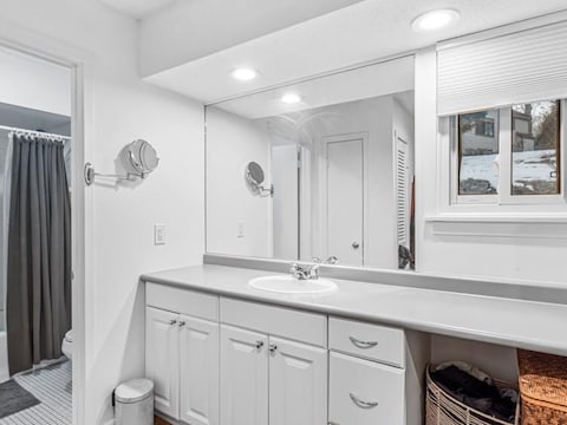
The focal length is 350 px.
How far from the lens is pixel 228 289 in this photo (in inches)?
66.4

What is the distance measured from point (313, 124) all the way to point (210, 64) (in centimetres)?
69

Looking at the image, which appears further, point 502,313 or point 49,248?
point 49,248

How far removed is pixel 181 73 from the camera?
204 cm

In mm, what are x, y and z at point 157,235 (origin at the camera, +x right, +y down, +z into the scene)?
(-798, 146, 2201)

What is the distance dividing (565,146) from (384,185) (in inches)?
29.5

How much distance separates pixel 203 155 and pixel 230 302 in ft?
4.04

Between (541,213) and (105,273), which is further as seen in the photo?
(105,273)

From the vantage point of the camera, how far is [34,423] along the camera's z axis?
2013 mm

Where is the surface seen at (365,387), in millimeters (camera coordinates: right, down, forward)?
(302, 650, 1310)

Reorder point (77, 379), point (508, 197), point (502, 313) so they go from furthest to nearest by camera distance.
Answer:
point (77, 379), point (508, 197), point (502, 313)

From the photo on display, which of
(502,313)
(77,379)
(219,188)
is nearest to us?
(502,313)

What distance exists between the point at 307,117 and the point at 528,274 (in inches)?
55.0

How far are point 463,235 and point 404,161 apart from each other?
0.45 meters

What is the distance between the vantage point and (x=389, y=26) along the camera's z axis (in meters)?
1.52

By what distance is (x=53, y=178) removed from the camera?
288cm

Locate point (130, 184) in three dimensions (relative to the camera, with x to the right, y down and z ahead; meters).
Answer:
(-0.91, -0.16, 2.06)

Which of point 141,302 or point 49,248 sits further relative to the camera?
point 49,248

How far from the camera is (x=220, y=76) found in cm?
208

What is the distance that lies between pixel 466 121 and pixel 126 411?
7.36 ft

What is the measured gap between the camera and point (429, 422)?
1.38 m

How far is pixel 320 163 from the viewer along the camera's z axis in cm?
213

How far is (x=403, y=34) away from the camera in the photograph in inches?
62.5
